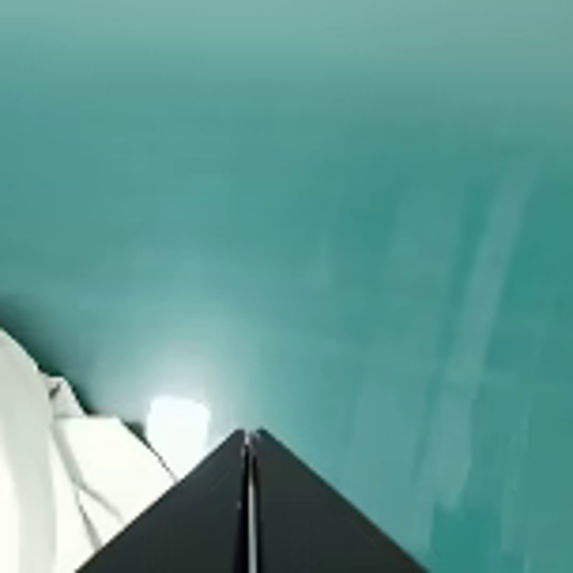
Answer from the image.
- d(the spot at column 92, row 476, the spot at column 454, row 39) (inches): 14.1
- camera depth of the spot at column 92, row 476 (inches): 19.4
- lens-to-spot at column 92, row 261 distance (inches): 22.5
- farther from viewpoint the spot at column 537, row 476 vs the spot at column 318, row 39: spot at column 318, row 39
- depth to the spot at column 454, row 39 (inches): 22.7
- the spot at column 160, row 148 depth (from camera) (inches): 23.1
